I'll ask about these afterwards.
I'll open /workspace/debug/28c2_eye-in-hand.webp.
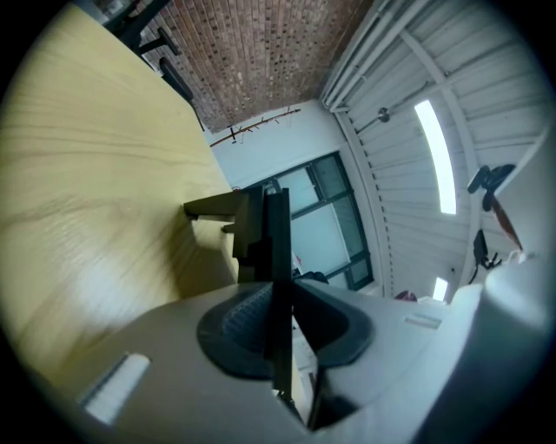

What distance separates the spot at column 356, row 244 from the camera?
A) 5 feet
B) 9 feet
B
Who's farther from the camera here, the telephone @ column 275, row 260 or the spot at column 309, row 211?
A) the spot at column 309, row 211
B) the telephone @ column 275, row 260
A
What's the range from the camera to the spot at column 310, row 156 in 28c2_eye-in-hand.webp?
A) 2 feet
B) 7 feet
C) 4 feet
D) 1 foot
B
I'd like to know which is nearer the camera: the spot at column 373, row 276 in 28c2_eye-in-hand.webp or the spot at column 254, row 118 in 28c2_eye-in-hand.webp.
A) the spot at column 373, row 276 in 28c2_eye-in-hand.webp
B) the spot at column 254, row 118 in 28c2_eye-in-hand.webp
B
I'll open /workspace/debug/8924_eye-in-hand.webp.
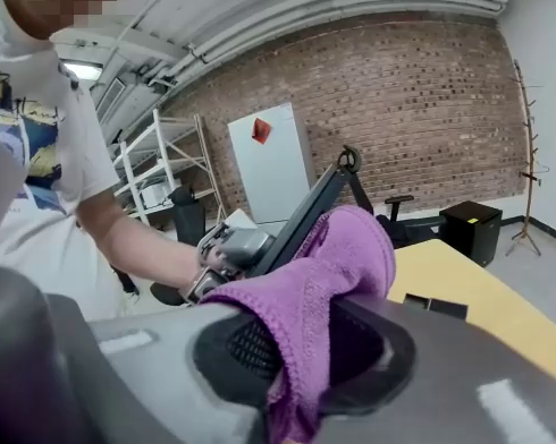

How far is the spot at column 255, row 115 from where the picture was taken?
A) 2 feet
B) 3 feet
B
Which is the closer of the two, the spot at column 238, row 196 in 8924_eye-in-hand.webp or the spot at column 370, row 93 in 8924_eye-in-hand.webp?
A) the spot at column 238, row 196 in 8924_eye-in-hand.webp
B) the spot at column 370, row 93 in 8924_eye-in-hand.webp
B
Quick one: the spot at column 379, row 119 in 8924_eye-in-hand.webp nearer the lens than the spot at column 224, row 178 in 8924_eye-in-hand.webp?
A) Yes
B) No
A
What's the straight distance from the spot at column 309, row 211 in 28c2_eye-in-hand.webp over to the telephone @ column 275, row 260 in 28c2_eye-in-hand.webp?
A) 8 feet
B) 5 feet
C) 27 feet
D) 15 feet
A
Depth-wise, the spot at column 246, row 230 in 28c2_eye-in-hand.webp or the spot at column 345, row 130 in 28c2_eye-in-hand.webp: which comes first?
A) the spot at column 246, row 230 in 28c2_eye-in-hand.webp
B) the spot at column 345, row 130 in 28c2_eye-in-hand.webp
A
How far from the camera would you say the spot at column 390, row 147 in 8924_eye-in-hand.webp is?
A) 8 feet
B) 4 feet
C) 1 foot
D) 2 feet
B
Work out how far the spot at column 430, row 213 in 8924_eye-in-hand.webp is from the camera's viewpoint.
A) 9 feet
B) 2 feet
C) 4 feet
C
